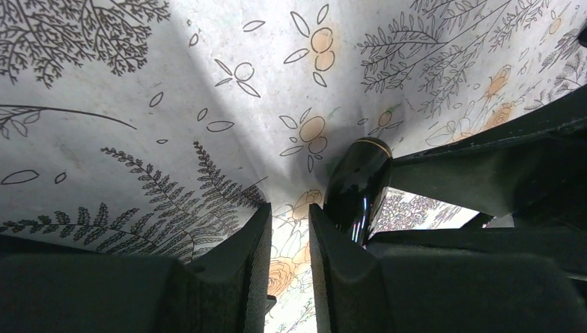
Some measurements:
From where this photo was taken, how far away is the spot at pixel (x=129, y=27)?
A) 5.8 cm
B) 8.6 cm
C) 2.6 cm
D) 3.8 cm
B)
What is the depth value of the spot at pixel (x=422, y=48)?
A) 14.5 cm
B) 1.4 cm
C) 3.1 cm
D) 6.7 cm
A)
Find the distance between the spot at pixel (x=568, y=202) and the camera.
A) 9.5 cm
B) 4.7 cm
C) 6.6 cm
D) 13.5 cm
D)
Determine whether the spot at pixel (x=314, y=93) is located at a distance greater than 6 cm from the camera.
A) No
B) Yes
B)
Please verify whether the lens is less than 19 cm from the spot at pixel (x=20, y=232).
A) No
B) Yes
B)
